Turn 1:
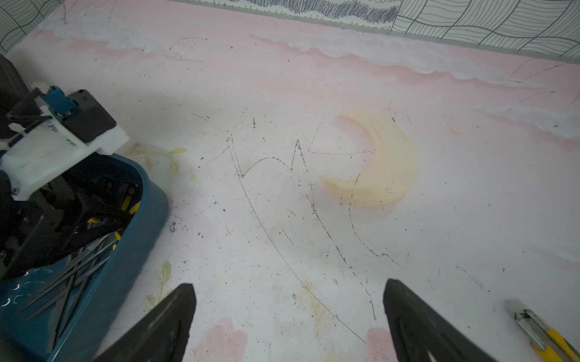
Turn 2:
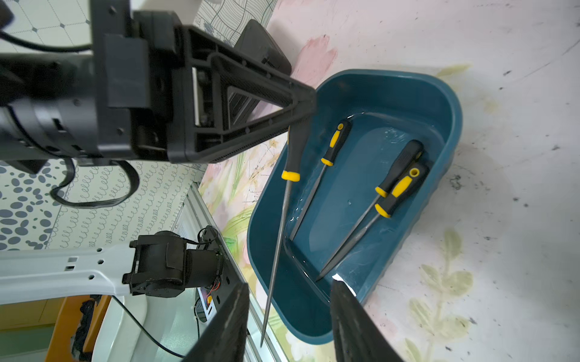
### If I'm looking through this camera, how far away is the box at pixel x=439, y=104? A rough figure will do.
17 cm.

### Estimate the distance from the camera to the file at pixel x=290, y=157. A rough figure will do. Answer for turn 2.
14 cm.

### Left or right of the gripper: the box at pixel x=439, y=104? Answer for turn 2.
Right.

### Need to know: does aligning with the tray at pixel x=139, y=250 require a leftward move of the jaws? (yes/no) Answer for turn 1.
Yes.

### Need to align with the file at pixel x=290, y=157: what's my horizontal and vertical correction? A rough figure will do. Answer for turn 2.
Right by 0 cm / up by 4 cm.

